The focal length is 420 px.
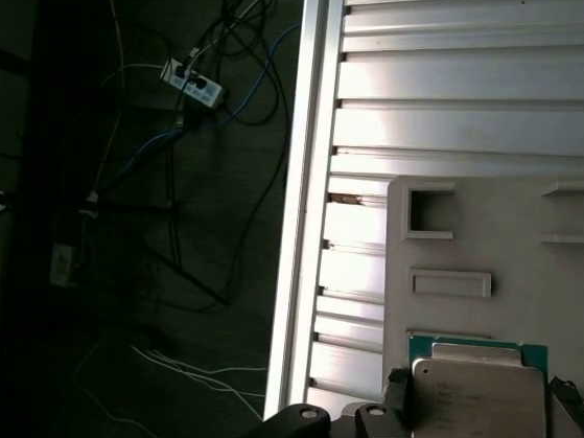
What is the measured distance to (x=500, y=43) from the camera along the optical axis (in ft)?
0.965

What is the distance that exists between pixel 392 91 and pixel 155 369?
109.0 cm

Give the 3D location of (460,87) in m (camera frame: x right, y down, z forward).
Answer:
(0.120, -0.094, 0.299)

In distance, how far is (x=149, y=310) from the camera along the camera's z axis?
1.162 m

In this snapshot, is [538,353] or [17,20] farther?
[17,20]

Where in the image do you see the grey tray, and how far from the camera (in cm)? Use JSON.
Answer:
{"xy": [501, 232], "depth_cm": 28.3}

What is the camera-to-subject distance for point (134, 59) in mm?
1205

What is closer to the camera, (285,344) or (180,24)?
(285,344)

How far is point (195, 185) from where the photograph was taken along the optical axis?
113.6cm

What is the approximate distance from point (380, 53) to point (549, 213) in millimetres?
162

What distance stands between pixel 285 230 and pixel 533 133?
0.185m

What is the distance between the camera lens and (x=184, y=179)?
3.766 feet

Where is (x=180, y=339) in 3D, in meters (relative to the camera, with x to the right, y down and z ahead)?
(-0.310, 0.333, 1.128)

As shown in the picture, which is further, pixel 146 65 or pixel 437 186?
pixel 146 65

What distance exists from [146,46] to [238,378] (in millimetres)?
969

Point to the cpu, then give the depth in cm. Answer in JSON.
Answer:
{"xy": [479, 415], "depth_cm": 14.6}

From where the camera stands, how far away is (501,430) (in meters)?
0.142

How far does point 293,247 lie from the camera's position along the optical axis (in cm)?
31.4

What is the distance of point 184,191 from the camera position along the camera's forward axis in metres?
1.145
